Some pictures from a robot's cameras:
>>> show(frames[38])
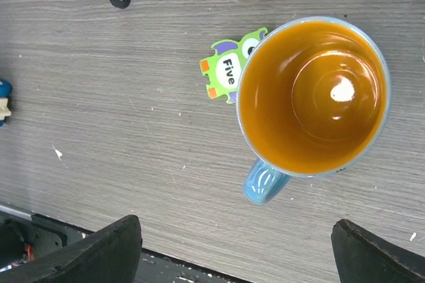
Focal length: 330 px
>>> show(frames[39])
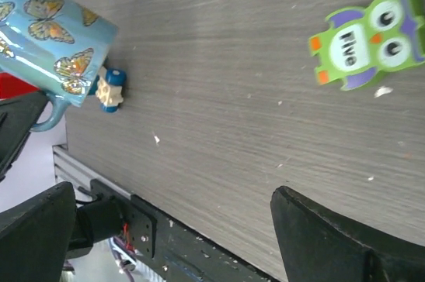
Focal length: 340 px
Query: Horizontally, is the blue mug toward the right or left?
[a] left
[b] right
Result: a
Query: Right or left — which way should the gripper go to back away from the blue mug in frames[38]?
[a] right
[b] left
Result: b
